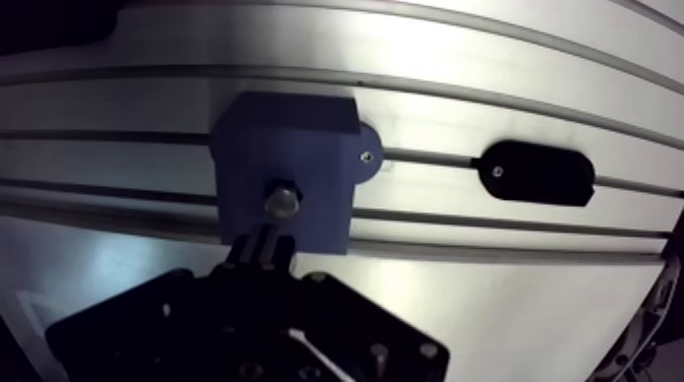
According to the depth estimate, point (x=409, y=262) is 0.303m from the camera.
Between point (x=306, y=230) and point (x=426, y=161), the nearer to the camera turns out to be point (x=306, y=230).
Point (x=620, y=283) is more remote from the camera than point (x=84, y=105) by 0.076m.
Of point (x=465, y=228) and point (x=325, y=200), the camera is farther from point (x=465, y=228).
